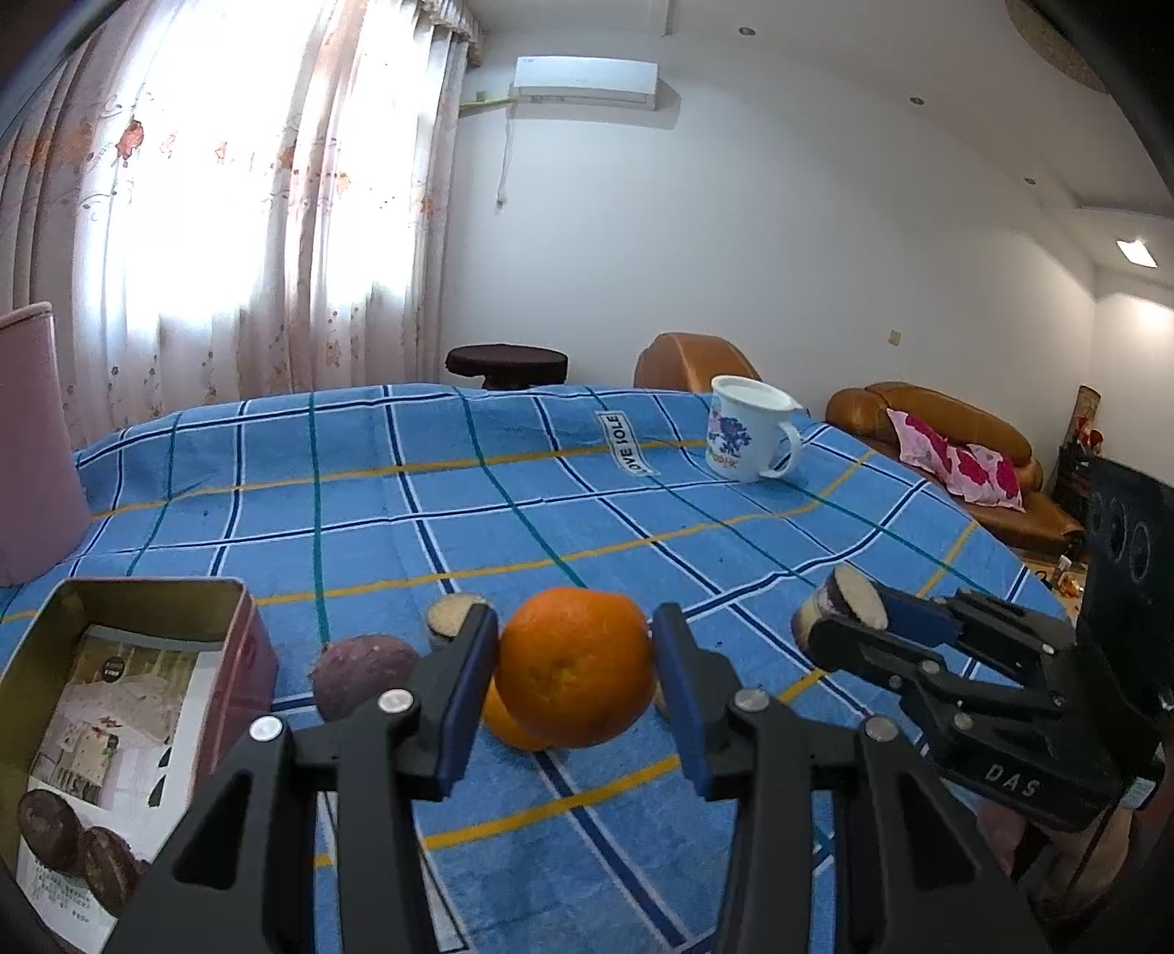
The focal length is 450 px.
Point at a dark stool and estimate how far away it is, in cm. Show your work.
Position in the image: (507, 365)
Opposite edges: (445, 366), (567, 366)
Apparent span = 567 − 445 = 122 px
Physical span ≈ 58.7 cm
Depth = focal length × physical span ÷ apparent span = 450 × 58.7 ÷ 122 = 216.5 cm
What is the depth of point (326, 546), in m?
0.275
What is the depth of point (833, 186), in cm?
186.6
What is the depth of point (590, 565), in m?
0.296
